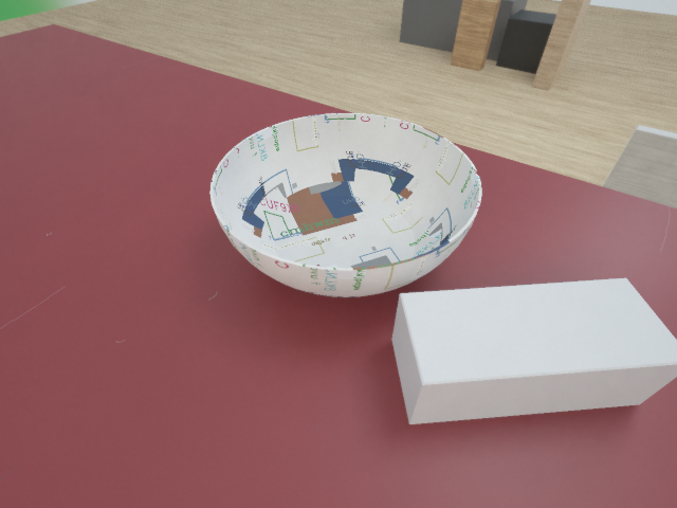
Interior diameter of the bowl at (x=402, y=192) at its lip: 16.8cm
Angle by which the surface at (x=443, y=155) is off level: 80 degrees
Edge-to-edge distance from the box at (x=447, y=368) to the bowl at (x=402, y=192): 0.8cm
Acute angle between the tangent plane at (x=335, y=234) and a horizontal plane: 0 degrees
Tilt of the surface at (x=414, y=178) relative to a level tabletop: 55 degrees
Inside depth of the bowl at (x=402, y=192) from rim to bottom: 5.7cm
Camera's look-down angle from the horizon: 45 degrees
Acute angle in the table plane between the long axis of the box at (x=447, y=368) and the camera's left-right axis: 5 degrees
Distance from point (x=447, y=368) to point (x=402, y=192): 17.6cm
